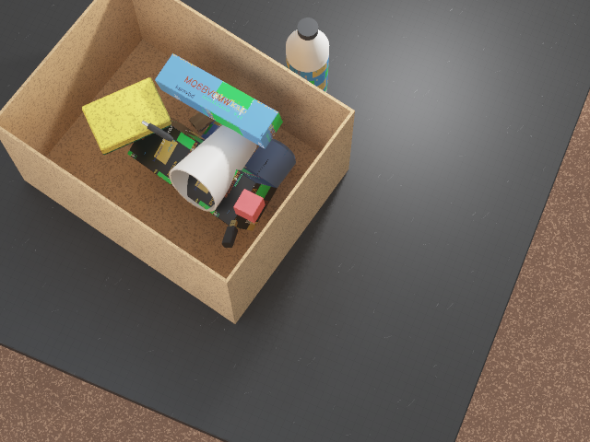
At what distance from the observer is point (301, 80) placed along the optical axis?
1676 mm

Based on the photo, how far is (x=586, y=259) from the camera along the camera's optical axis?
8.893 feet

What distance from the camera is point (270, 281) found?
5.943ft

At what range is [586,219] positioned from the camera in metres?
2.74

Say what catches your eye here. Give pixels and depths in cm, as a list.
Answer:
- plug (158, 131): 172.0 cm

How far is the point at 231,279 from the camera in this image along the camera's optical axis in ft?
5.23

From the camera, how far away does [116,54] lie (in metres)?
1.89

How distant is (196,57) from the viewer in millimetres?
1857

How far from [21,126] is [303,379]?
1.796ft

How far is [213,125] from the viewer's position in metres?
1.85

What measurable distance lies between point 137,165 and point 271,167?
21.7 cm

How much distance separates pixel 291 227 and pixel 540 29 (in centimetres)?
54.9

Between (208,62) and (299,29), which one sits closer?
(299,29)

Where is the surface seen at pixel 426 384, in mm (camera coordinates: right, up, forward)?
(191, -238, 1760)

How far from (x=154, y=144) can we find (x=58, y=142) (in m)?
0.19

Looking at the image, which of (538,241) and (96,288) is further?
(538,241)

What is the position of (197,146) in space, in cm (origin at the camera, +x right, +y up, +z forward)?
(-13.8, 10.6, 172.1)

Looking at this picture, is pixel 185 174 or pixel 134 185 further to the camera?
pixel 134 185
